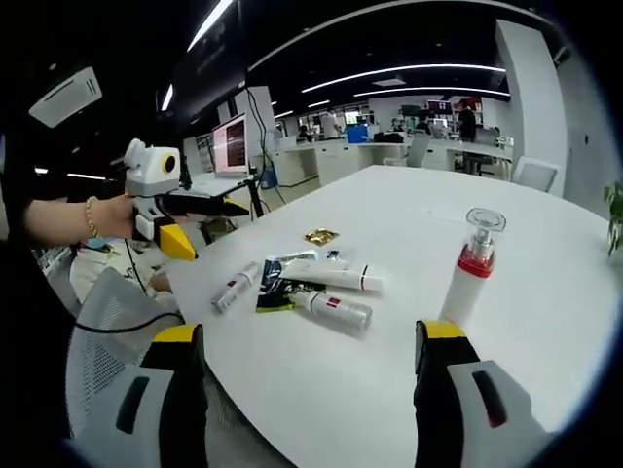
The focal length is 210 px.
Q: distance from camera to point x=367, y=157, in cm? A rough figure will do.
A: Its depth is about 266 cm.
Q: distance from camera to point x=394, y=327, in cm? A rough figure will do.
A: Its depth is about 24 cm.
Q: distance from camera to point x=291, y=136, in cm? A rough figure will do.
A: Its depth is about 364 cm.
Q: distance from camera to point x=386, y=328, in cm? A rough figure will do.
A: Its depth is about 24 cm.
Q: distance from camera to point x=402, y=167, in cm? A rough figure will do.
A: Its depth is about 102 cm.
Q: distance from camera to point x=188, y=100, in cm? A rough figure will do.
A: Its depth is about 64 cm.
